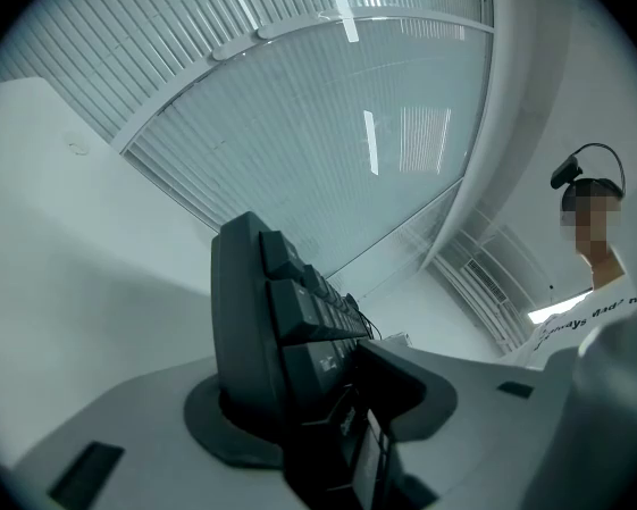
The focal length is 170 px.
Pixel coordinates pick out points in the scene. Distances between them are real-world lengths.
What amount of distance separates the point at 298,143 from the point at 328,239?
47.9 cm

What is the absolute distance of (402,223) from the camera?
1.11 m

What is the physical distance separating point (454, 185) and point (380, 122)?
1019 millimetres

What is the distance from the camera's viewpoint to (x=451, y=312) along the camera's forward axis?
2.64m

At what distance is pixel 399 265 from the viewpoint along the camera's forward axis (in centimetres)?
185.3

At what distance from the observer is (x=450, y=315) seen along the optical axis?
8.618 feet

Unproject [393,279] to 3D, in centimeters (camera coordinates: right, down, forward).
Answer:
(106.0, 35.2, 229.3)

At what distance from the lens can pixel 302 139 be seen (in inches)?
16.61

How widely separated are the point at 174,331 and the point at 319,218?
1.975ft

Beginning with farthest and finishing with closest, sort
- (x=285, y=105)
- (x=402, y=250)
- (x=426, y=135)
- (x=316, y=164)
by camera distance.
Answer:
(x=402, y=250), (x=426, y=135), (x=316, y=164), (x=285, y=105)

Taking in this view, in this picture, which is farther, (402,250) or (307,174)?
(402,250)

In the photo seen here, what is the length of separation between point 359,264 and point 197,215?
104.2 cm

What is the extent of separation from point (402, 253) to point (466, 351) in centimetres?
269.5

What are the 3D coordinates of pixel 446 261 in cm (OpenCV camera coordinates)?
(229.9, 11.5, 265.2)

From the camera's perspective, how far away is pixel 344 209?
725 mm

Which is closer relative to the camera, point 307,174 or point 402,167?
point 307,174

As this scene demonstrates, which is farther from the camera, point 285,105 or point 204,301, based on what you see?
point 285,105

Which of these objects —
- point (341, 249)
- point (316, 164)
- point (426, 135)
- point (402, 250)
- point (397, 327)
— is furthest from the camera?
point (397, 327)

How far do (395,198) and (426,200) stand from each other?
0.39 metres

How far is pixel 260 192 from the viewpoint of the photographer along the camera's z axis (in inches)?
18.92

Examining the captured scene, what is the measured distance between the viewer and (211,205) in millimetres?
424

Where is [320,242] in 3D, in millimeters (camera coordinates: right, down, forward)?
(11, -61, 822)

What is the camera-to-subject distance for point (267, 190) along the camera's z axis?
48.7cm
